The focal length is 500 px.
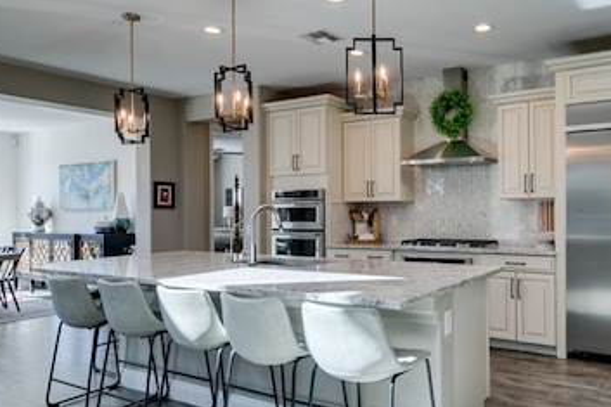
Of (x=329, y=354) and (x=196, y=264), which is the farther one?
(x=196, y=264)

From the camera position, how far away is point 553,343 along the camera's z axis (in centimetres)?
415

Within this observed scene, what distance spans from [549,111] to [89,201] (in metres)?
8.01

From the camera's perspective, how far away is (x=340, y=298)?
2286mm

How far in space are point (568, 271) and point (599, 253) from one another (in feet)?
1.02

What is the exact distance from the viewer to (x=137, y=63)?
5.64 metres

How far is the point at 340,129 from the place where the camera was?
5.98 m

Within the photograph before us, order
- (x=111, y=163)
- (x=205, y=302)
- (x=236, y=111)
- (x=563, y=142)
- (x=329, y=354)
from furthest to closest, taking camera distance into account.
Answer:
(x=111, y=163), (x=563, y=142), (x=236, y=111), (x=205, y=302), (x=329, y=354)

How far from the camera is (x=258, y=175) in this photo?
641cm

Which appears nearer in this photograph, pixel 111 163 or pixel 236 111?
pixel 236 111

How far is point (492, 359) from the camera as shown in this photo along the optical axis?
4194 millimetres

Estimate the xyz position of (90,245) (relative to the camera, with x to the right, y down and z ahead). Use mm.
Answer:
(-3309, 658, 8841)

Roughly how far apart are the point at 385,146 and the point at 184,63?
2281 millimetres

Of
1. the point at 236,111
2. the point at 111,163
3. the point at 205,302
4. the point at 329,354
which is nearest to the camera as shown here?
the point at 329,354

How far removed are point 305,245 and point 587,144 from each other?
327 cm

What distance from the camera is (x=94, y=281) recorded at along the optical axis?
3609 millimetres

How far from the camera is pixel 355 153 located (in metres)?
5.89

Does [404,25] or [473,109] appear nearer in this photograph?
[404,25]

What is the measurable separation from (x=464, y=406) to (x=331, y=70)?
393 cm

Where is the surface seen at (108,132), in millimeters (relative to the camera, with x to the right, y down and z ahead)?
(-3267, -1225, 9435)

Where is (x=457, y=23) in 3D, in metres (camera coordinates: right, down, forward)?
(1.27, -1.50, 3.98)

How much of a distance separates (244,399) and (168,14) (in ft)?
9.60

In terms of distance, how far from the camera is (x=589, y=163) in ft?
12.9
